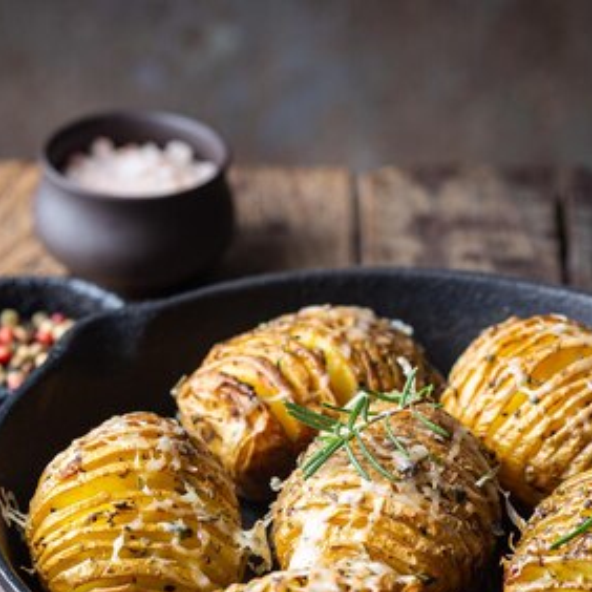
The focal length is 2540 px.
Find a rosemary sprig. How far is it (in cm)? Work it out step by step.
Position in the image: (357, 423)
Opposite edges: (301, 467), (433, 402)
Span in the image = sqrt((433 - 301)^2 + (467 - 402)^2) = 147 px
Physical span ≈ 4.1 cm
Distance from the camera = focal length * physical span / span in the image = 2540 * 4.1 / 147 = 70.8 cm
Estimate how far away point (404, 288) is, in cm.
82.6
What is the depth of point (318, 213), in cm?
99.9
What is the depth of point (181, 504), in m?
0.699
